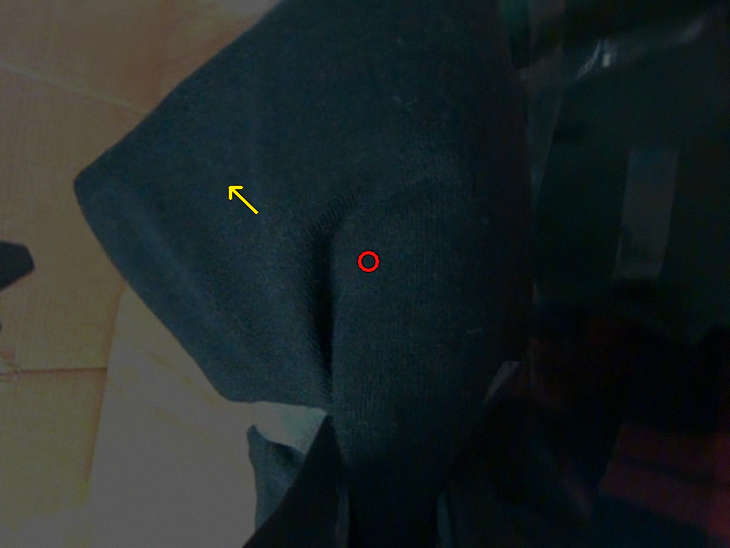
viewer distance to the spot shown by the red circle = 8.0 centimetres
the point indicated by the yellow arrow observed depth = 9.6 centimetres
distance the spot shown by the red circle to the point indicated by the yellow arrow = 3.4 centimetres
